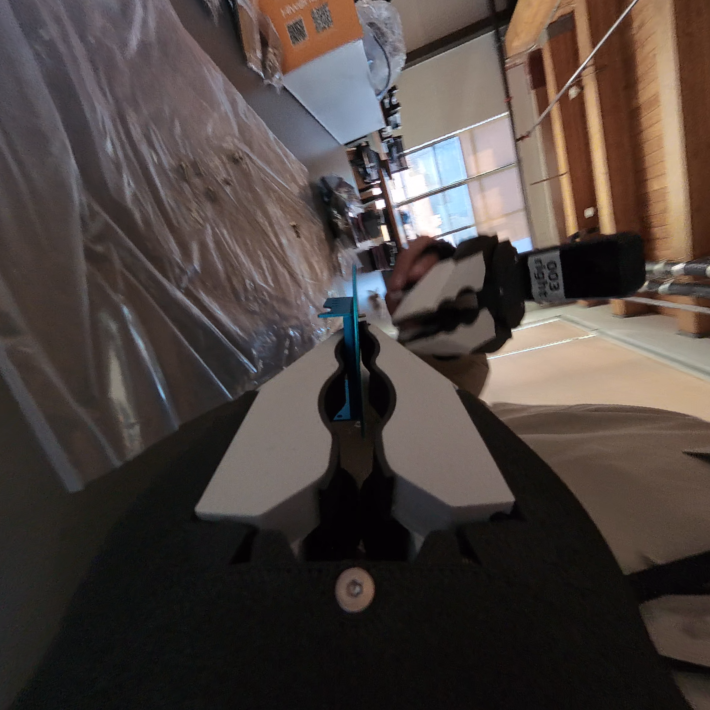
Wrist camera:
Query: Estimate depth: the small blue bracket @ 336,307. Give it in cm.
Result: 12.8 centimetres.
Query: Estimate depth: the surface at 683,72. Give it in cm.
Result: 264.2 centimetres.
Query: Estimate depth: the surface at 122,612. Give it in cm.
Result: 5.1 centimetres.
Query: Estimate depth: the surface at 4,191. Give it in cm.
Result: 8.1 centimetres.
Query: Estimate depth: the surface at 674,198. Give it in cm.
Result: 298.5 centimetres.
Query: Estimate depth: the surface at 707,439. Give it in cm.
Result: 24.6 centimetres.
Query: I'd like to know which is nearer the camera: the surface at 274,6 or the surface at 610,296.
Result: The surface at 610,296.
